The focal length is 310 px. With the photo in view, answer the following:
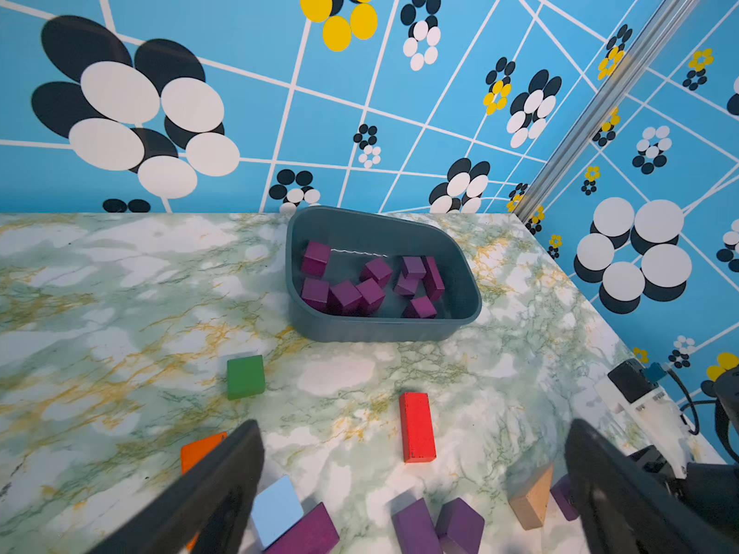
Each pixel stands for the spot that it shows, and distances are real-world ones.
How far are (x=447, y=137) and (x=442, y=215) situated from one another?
0.153 m

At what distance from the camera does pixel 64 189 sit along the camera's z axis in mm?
365

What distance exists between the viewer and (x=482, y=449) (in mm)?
345

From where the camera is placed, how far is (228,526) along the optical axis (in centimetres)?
9.0

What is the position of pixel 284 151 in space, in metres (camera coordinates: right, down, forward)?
(-0.110, -0.158, 0.424)

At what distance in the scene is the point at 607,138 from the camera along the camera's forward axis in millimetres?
597

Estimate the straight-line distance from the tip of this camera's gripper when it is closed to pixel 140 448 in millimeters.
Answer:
262

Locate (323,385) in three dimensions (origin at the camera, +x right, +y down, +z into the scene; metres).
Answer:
(-0.045, 0.106, 0.339)

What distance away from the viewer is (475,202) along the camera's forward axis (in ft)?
2.264

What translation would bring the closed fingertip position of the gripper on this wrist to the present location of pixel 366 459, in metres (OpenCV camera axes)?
(-0.012, 0.117, 0.211)

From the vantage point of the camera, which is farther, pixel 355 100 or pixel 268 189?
pixel 268 189

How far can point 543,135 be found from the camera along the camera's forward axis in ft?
2.020

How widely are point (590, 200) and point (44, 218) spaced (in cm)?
88.4

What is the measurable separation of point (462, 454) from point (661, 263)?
0.555 metres

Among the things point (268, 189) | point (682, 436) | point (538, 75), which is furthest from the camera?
point (538, 75)

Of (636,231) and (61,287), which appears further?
(636,231)

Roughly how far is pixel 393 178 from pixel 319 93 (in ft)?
0.633

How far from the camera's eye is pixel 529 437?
36.9cm

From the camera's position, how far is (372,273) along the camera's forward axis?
416 millimetres

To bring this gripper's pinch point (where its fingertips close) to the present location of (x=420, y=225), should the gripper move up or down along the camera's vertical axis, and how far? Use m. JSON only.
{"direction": "up", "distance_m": 0.118}

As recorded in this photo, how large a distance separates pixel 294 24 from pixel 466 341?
41.6 cm

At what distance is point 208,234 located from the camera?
0.410 metres

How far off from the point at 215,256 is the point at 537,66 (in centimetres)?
56.7

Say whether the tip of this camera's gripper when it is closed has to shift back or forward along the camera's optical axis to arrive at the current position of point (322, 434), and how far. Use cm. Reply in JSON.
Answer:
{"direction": "forward", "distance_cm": 21.3}

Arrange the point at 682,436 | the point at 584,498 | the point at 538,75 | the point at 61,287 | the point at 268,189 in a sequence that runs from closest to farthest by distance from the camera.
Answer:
1. the point at 584,498
2. the point at 682,436
3. the point at 61,287
4. the point at 268,189
5. the point at 538,75

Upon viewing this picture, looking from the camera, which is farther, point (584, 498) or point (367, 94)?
point (367, 94)

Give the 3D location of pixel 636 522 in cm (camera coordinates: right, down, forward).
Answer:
(5.8, 5.0, 6.3)
